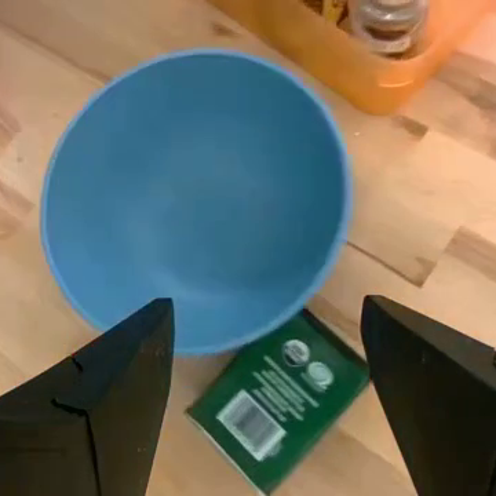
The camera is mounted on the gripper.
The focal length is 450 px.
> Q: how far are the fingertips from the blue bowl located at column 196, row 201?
0.176 m
